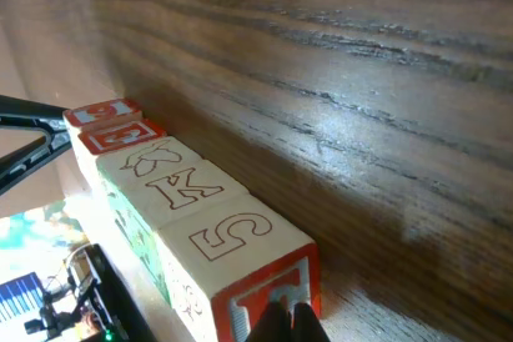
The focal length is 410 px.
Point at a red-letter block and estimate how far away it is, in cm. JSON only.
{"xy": [237, 255], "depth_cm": 9.4}
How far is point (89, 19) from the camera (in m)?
0.213
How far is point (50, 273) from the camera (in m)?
2.511
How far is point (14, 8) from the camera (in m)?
0.497
